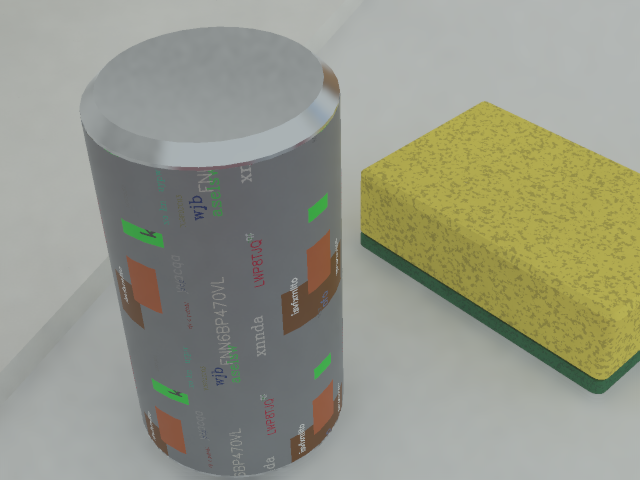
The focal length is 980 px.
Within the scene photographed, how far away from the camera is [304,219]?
0.24m

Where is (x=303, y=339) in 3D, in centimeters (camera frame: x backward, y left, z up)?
(-27.0, 0.5, -2.7)

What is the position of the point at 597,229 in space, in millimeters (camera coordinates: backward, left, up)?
(-332, -95, 4)

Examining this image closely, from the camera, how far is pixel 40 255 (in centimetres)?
36.6

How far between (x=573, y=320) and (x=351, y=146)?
160 mm

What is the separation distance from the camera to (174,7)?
1.730 ft

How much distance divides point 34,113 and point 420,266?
199 mm

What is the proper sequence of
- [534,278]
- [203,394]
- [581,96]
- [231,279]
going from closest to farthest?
[231,279]
[203,394]
[534,278]
[581,96]

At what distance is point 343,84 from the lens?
48.4 centimetres

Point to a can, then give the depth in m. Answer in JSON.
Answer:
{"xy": [224, 241], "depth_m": 0.237}

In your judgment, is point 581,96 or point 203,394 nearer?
point 203,394

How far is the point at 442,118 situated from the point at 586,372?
0.17m

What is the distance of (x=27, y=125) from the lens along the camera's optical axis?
17.23 inches

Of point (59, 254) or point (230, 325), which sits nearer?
point (230, 325)

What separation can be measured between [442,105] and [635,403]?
0.19 m

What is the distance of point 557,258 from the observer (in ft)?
1.05

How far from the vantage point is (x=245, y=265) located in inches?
9.58

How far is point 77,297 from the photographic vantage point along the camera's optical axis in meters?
0.35
